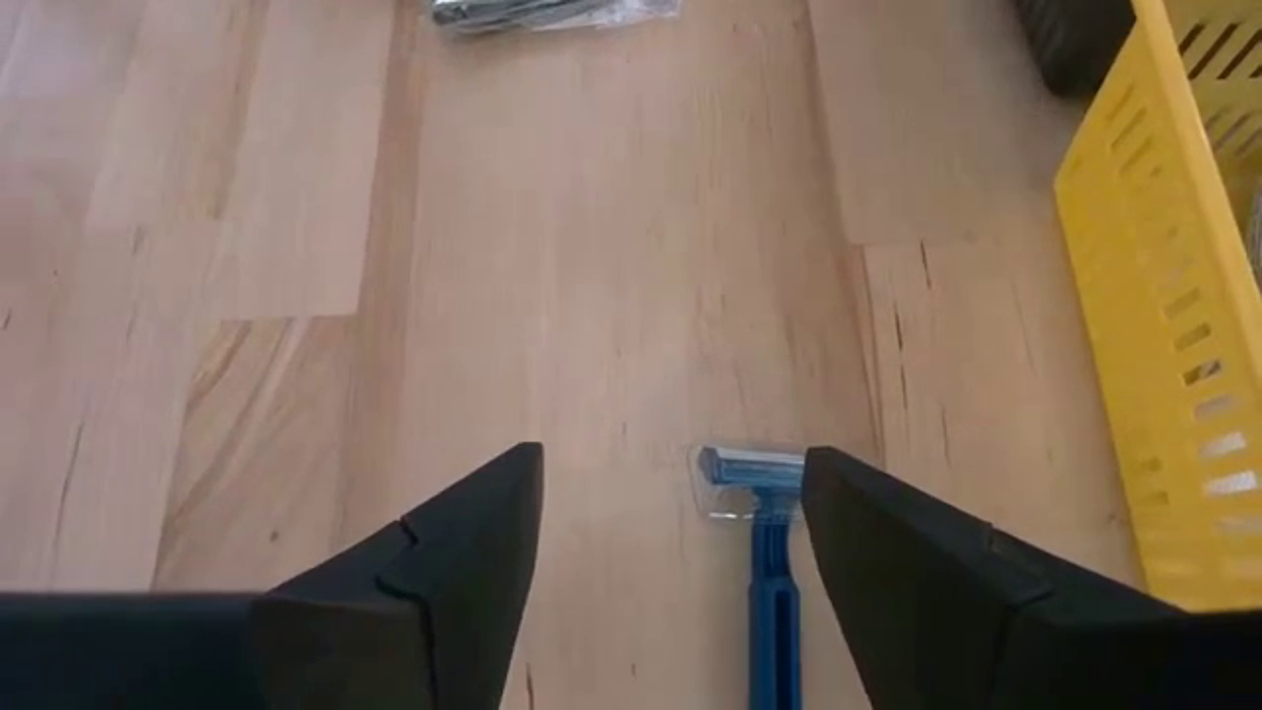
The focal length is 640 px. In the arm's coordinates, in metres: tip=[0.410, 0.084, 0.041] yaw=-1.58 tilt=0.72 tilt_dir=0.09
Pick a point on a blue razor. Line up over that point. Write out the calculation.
Blue razor: at (760, 543)
Going straight down, the gripper lands at: (686, 506)
Offset right in the picture ~ 0.017 m
Offset up in the picture ~ -0.009 m
Picture right, in the arm's axes = (cos(yaw), sin(yaw)) = (cos(-1.58), sin(-1.58)) = (-0.009, -1.000)
Picture up, in the arm's axes = (-sin(yaw), cos(yaw)) = (1.000, -0.009)
Move = offset right * picture right + offset up * picture up = 0.017 * (-0.009, -1.000) + (-0.009) * (1.000, -0.009) = (-0.009, -0.017) m
Goal = tip + move = (0.410, 0.084) + (-0.009, -0.017) = (0.401, 0.067) m
Length of the move = sqrt((-0.009)**2 + (-0.017)**2) = 0.019 m
Already lined up (within 0.02 m)? 0.019 < 0.02, so yes
